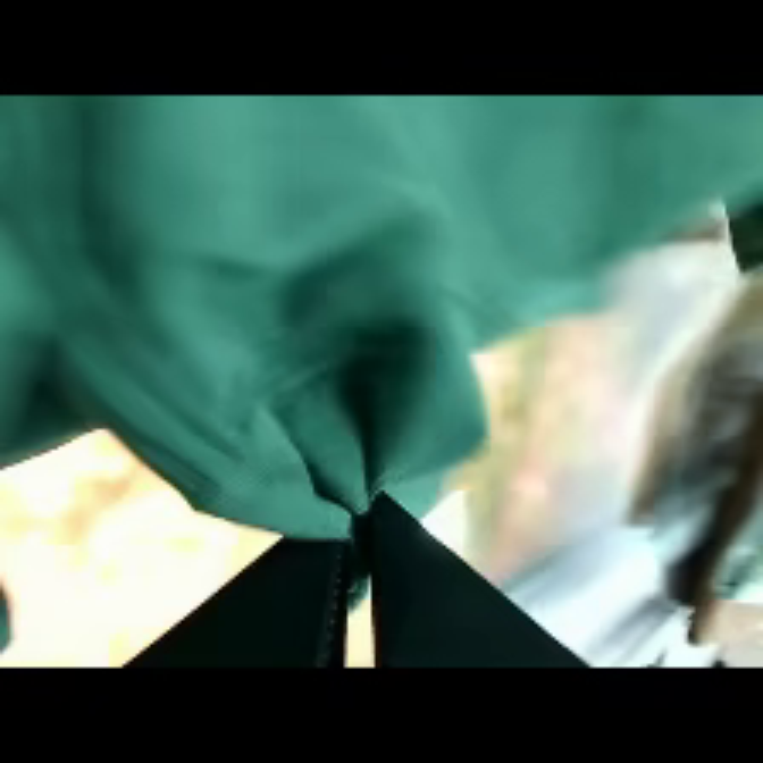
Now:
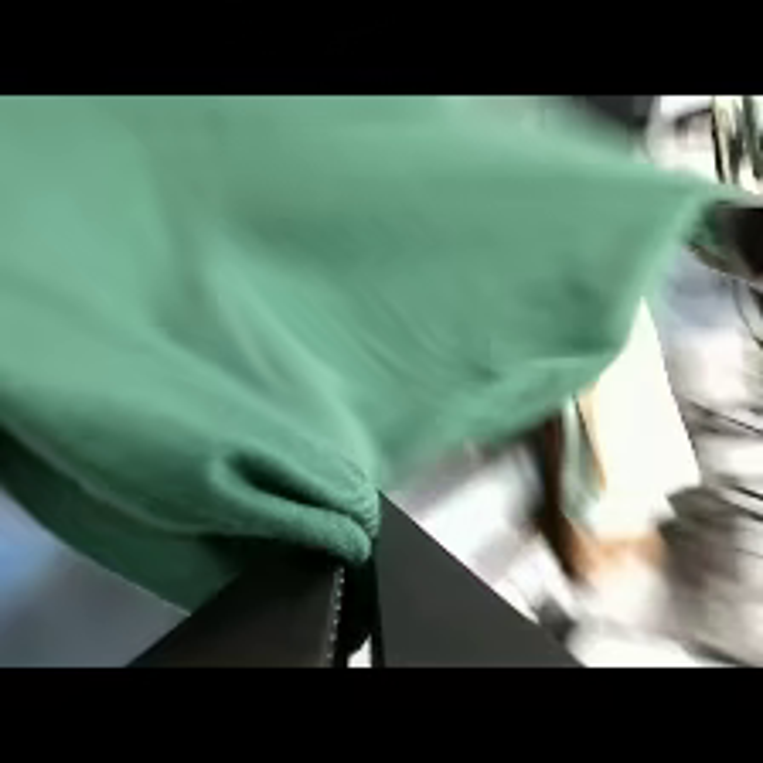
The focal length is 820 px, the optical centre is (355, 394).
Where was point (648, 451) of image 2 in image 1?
out of view
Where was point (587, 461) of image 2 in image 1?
out of view
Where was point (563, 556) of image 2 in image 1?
[701, 635]
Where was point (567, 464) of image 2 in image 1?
[753, 546]
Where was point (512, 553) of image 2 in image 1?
[656, 633]
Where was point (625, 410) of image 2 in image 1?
out of view
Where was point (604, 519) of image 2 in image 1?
out of view
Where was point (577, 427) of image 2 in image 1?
out of view
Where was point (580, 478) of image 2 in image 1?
out of view
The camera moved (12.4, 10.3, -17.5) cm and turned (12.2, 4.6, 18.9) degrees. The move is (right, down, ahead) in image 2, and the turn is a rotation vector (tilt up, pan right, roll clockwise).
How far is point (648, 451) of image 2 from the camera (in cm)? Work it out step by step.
Same point in image 1: out of view, so can't triangulate
Depth ≈ 94.6 cm
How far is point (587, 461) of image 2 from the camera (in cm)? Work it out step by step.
Same point in image 1: out of view, so can't triangulate
Depth ≈ 92.6 cm
